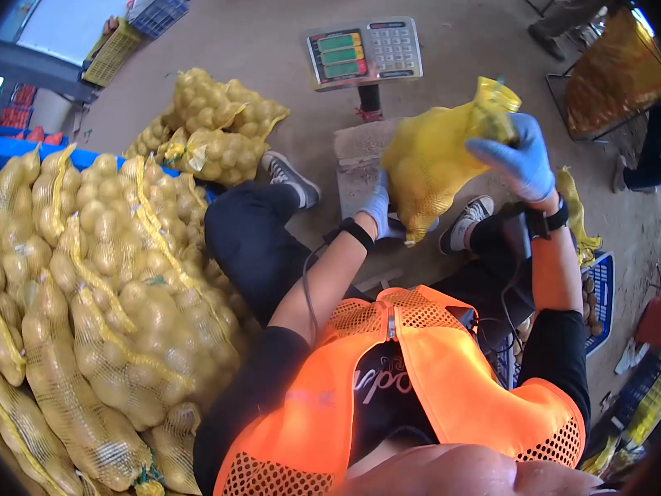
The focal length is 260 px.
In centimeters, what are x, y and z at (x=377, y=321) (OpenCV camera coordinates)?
(6.1, 9.5, 31.4)

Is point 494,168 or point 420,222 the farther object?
point 420,222

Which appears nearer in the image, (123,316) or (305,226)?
(123,316)

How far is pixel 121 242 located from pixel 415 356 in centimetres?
50.8

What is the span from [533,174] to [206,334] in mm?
577

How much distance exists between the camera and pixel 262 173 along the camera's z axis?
86.5 centimetres

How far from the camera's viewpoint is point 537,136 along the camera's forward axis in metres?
0.166

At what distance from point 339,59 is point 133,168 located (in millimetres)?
546

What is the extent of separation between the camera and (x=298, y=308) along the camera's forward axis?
404mm

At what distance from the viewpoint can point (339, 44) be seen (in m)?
0.412

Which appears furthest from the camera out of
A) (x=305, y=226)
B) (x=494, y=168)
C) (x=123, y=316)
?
(x=305, y=226)

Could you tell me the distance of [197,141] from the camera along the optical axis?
671 millimetres

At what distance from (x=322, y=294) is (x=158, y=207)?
0.479 metres

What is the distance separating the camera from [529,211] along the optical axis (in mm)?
213

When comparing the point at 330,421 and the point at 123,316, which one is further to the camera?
the point at 123,316

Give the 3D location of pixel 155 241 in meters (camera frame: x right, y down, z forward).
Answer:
(-0.379, -0.011, 0.457)

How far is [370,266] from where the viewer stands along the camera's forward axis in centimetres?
85.7

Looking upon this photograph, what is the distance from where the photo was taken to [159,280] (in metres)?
0.425

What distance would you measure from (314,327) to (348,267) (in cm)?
11.6

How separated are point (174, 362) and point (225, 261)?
8.37 inches

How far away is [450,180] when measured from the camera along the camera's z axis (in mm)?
367

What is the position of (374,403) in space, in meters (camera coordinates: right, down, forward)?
(0.047, 0.165, 0.230)

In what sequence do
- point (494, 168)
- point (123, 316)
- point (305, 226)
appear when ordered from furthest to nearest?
point (305, 226), point (123, 316), point (494, 168)
